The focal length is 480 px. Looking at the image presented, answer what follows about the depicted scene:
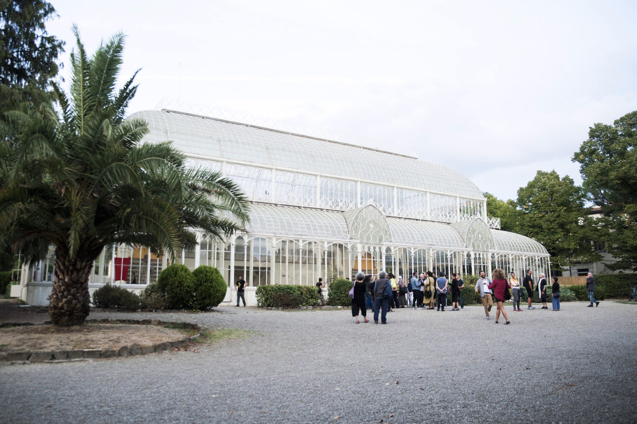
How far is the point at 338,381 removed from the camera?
710 centimetres

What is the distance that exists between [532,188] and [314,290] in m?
30.3

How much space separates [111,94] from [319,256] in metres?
14.7

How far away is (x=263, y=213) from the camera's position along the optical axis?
25.3m

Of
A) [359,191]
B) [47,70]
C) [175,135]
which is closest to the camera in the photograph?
[47,70]

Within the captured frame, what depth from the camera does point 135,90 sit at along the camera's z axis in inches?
524

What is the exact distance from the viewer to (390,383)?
6930 mm

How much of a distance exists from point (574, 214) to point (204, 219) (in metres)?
37.0

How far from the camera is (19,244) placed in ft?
39.5

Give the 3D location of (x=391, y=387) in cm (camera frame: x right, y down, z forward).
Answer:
(102, 246, 666)

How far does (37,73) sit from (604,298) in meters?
37.7

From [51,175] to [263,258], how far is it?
537 inches

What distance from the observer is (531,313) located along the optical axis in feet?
65.7

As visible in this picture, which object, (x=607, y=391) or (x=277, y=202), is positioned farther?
(x=277, y=202)

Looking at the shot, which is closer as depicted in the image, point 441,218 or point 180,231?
point 180,231

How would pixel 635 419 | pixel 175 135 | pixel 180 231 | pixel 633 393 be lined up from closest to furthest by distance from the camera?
1. pixel 635 419
2. pixel 633 393
3. pixel 180 231
4. pixel 175 135

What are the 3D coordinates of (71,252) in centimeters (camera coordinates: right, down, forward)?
(-531, 86, 1025)

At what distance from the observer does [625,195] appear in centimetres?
3734

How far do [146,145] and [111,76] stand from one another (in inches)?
112

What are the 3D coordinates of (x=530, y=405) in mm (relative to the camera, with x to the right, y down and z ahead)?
(2547, 2334, 5746)

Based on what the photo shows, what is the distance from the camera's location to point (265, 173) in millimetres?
28688

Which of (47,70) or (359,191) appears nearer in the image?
(47,70)

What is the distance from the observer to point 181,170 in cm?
1243
